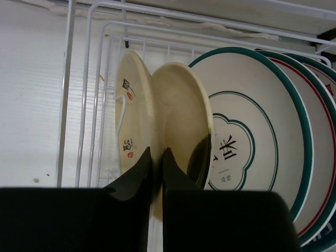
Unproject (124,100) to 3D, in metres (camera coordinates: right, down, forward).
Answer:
(-0.044, -0.029, 0.207)

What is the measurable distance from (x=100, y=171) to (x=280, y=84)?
0.23 meters

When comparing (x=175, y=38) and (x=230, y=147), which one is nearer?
(x=230, y=147)

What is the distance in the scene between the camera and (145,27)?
264 millimetres

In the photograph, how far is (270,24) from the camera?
11.43 inches

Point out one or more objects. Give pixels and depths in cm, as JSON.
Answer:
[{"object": "small tan plate", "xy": [179, 109], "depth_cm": 17.3}, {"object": "larger plates", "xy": [252, 136], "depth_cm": 16.4}]

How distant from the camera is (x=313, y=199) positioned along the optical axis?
0.13 m

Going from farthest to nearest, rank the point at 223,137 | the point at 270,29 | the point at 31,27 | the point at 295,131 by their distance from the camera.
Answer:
the point at 270,29 > the point at 31,27 > the point at 223,137 > the point at 295,131

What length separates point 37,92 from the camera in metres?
0.25

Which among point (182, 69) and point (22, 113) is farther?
point (22, 113)

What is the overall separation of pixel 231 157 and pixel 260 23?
22.0cm

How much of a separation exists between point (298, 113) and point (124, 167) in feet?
0.53

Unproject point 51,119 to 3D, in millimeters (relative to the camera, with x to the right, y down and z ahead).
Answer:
(-147, -12, 258)

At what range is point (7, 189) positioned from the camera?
3.4 cm

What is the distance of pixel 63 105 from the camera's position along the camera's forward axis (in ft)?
0.85

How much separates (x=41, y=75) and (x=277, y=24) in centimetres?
32.5

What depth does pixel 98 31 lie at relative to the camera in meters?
0.26

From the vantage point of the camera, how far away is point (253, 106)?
0.16 m
